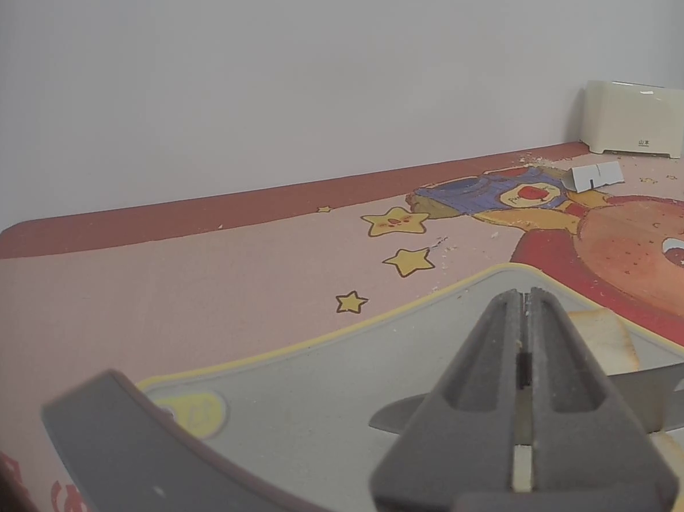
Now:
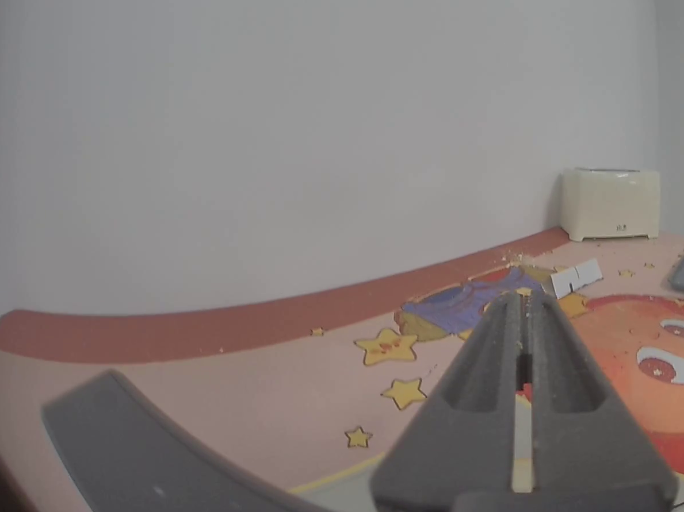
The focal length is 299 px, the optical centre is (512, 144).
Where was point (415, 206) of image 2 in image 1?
[433, 97]
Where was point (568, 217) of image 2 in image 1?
[588, 128]
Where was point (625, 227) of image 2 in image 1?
[646, 143]
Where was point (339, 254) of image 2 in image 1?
[352, 140]
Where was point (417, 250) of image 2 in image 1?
[434, 144]
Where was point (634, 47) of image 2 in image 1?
out of view
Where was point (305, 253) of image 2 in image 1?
[317, 137]
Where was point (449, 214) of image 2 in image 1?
[467, 110]
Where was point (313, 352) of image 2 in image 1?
[316, 226]
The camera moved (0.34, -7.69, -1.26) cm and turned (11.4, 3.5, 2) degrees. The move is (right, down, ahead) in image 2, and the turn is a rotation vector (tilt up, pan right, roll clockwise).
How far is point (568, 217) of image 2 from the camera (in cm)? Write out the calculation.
Same point in image 1: (588, 128)
Lens distortion: small
Corrected for the turn = (588, 128) rotated by (-11.4, -3.5, -2) degrees = (570, 185)
Parallax in y = 185 - 217 = -32 px
Pixels from centre = 185 - 144 = 41 px
Depth = (focal length · move down - pixels from centre · move ahead) / parallax = (299 · (-7.69) - 41 · (-1.26)) / (-32) = (-2299.31 - (-51.66)) / (-32) = -2247.65 / (-32) = 70.2 cm
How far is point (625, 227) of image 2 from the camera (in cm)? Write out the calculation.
Same point in image 1: (646, 143)
Lens distortion: too large to triangulate
Estimated depth ≈ 66.3 cm
